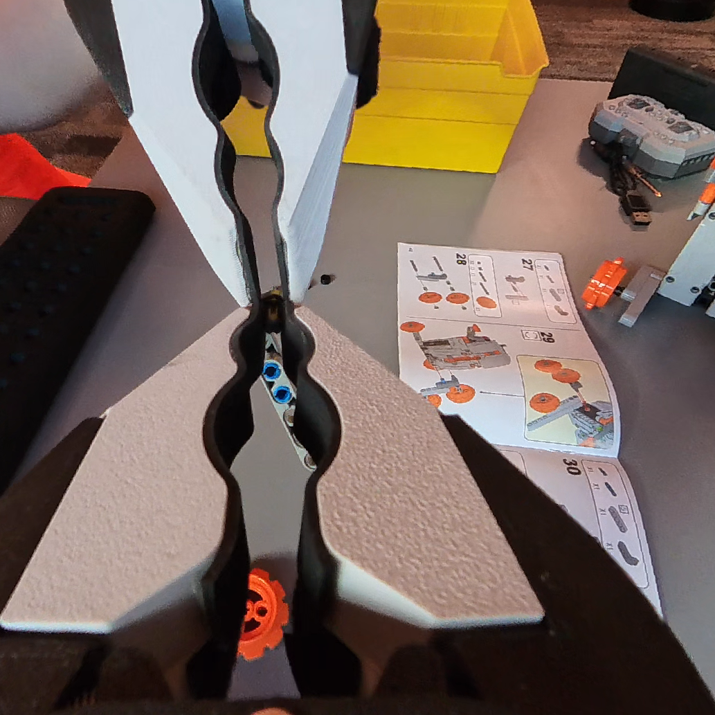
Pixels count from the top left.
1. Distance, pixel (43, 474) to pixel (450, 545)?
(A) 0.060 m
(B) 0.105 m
A
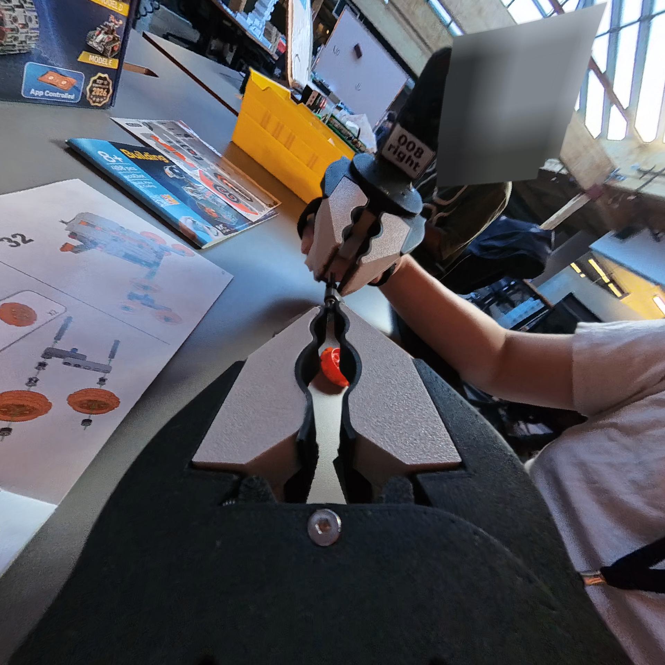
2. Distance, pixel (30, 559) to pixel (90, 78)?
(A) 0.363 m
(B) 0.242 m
A
